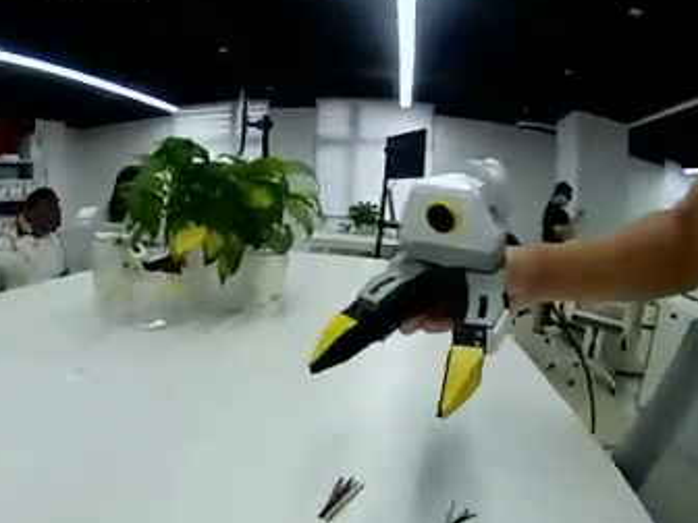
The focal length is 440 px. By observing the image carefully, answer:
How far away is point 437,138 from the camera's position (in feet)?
19.101

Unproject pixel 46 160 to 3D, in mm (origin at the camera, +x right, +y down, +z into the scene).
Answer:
(-4531, -1826, 5543)

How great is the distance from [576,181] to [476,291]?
5268 millimetres

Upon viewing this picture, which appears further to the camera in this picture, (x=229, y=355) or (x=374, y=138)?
(x=374, y=138)

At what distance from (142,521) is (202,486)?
57 millimetres

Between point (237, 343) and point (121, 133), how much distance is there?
21.377 feet

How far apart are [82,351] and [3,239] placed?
6.137 feet

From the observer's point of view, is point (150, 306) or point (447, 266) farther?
point (150, 306)

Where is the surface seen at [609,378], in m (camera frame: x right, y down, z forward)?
(1.986, 0.745, 2.784)

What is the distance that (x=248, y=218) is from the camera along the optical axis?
744 millimetres

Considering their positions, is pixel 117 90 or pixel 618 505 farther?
pixel 117 90

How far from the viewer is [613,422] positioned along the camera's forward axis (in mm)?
2324

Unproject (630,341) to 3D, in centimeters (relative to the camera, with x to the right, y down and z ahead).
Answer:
(241.1, 52.0, 312.1)

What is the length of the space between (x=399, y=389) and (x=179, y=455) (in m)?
0.276

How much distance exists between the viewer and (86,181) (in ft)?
19.419

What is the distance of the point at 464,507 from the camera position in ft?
0.912

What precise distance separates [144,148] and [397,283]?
6.483 metres

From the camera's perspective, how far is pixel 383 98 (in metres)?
5.878

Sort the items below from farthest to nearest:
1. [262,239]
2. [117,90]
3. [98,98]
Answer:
[98,98]
[117,90]
[262,239]

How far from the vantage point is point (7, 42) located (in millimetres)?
2885

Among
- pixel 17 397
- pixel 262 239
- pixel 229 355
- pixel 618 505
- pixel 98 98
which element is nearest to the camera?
pixel 618 505

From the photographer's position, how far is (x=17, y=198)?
4901mm

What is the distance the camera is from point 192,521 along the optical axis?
0.752ft
